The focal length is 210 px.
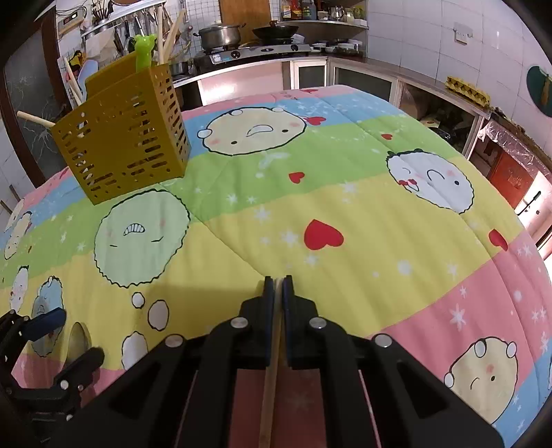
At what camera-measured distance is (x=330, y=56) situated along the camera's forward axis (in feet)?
3.586

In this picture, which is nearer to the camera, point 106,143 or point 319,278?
point 319,278

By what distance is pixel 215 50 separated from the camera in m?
0.903

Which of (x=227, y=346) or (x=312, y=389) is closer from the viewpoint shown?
(x=227, y=346)

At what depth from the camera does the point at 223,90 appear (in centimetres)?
96.7

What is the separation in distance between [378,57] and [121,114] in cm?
198.1

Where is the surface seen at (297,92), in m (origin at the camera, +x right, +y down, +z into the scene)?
(0.041, -0.259, 0.350)

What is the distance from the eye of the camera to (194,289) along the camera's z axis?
0.429 feet

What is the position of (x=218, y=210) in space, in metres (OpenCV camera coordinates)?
(-0.048, -0.013, 0.174)

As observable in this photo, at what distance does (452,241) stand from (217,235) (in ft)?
0.613

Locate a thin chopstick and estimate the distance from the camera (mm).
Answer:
(271, 396), 85 mm

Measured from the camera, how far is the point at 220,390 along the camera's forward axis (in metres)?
0.042

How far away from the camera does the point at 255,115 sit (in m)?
0.286

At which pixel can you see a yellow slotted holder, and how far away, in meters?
(120, 137), 0.166 meters

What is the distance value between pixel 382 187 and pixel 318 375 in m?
0.151

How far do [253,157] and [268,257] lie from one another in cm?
11.9

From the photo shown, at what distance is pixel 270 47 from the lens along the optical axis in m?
0.947

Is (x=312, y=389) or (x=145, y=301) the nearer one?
(x=312, y=389)

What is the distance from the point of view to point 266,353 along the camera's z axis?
0.063 metres
